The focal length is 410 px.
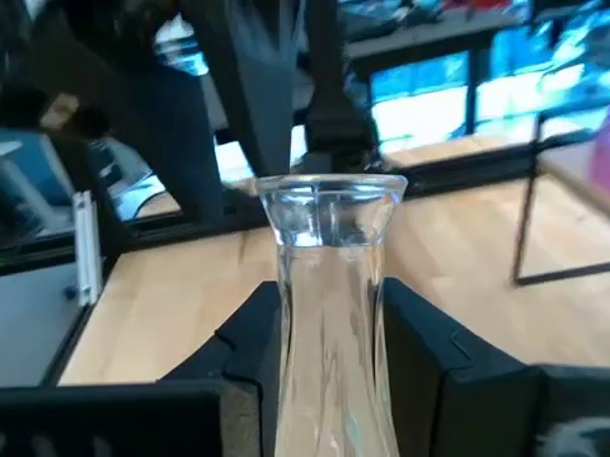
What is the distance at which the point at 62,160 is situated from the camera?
0.541m

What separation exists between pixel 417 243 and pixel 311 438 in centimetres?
45.1

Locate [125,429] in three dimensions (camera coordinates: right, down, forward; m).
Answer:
(-0.016, 0.018, 0.035)

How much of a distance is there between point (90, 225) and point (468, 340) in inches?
22.89

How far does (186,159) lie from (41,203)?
195.7cm

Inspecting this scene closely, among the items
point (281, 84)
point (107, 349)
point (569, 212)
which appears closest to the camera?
point (281, 84)

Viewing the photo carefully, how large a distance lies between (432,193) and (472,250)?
0.483 ft

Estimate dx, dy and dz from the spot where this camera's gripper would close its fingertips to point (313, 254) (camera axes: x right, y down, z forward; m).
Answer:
(-0.004, -0.013, -0.010)

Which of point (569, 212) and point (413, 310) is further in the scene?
point (569, 212)

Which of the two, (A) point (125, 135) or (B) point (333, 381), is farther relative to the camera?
(A) point (125, 135)

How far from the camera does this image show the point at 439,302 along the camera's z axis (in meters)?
0.433

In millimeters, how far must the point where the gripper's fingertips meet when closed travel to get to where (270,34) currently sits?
80

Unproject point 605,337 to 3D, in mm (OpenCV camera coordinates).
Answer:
(260, 94, 367)

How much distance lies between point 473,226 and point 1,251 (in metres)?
0.714

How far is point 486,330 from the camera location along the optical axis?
393 mm

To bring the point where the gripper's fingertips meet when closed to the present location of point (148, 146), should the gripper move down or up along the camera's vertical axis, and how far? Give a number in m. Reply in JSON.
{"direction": "up", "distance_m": 0.045}

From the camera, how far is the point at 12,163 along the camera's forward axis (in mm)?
1610

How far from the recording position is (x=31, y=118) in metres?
0.165

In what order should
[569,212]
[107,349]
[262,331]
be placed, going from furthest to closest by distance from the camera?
[569,212]
[107,349]
[262,331]

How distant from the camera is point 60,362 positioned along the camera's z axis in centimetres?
43.9

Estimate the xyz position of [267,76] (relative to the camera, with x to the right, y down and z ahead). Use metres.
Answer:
(-0.011, -0.043, 0.117)

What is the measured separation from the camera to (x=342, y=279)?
0.099m

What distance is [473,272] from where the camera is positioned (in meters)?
0.464

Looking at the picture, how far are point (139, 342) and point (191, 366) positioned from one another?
433mm

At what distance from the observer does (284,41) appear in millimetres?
127

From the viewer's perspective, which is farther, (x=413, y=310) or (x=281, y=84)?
(x=281, y=84)

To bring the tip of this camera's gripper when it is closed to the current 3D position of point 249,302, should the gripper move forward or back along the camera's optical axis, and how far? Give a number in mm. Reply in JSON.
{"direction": "back", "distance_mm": 19}
